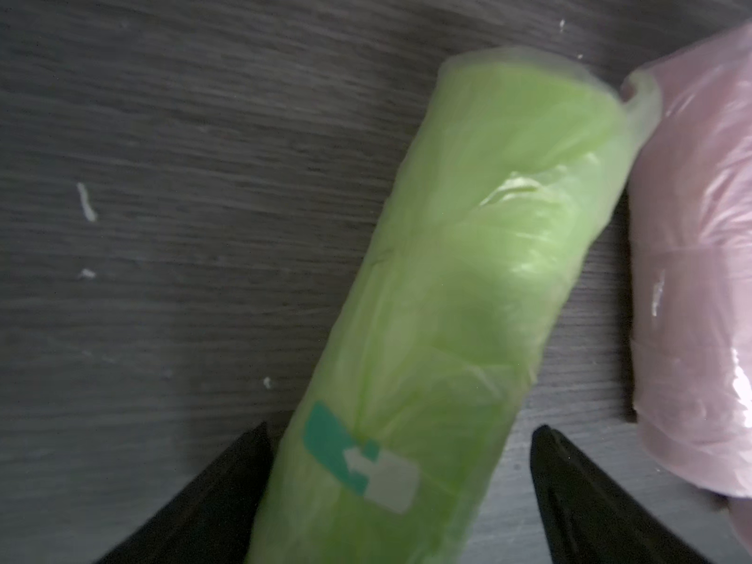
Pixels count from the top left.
**Question:** After a top-bottom mirror of this image, would the labelled pink roll at pixel column 735, row 169 sit in the right or left half?
**Answer:** right

**Question:** To grab the labelled pink roll at pixel column 735, row 169 from the side while staying clear of the lime-green roll at pixel column 510, row 179, approach from its left or right side, camera's view?
**Answer:** right

**Question:** Which side of the image centre is crowded by the lime-green roll at pixel column 510, row 179, left or right?
**Answer:** right

